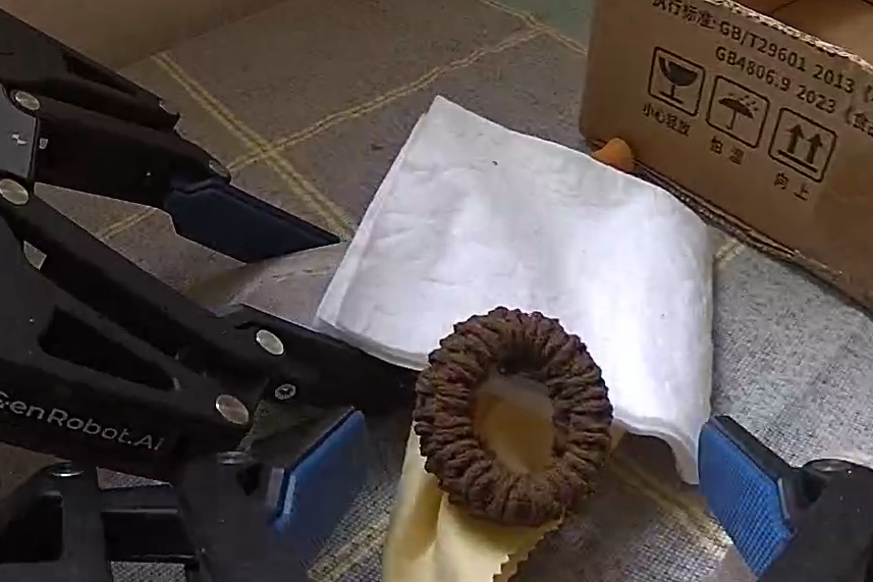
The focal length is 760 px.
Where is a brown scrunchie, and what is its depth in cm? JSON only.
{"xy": [511, 342], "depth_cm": 13.9}
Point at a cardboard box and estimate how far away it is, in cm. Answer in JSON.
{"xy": [744, 48], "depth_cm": 22.1}
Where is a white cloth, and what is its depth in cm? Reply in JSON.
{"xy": [484, 218], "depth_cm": 20.3}
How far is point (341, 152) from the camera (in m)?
0.28
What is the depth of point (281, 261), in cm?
20.3
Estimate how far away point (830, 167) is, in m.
0.22
